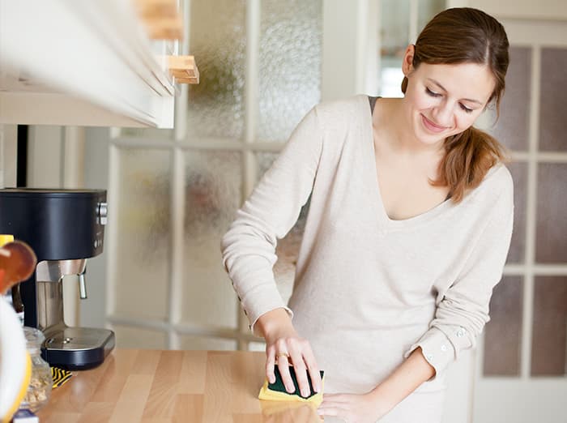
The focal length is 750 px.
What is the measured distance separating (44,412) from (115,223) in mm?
1323

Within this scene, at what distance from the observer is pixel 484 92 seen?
1.35 meters

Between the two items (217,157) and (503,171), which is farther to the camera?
(217,157)

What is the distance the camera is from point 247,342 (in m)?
2.38

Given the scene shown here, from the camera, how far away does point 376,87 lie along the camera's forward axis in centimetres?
272

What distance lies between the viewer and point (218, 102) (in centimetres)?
238

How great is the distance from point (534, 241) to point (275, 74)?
1154 mm

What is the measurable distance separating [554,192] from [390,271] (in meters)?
1.49

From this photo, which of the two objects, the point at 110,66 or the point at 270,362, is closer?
the point at 110,66

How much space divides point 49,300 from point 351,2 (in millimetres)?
1295

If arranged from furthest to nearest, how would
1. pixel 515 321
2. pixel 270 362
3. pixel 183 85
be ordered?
pixel 515 321
pixel 183 85
pixel 270 362

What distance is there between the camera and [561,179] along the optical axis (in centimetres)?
275

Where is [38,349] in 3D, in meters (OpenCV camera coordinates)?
(-0.35, 0.20, 1.07)

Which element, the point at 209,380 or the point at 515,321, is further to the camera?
the point at 515,321

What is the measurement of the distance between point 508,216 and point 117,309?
141 centimetres

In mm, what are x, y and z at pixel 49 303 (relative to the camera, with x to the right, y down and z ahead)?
(-454, 179, 1465)

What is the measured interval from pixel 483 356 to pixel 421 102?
66.4 inches

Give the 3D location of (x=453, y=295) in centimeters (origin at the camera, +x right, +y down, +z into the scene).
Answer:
(34, 17, 152)

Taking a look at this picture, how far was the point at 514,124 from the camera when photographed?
270 centimetres

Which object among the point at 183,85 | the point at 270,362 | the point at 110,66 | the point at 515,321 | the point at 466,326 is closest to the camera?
the point at 110,66

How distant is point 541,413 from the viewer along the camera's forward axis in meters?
2.76

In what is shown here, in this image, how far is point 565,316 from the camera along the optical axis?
2805 millimetres

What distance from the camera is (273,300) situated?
1314 mm
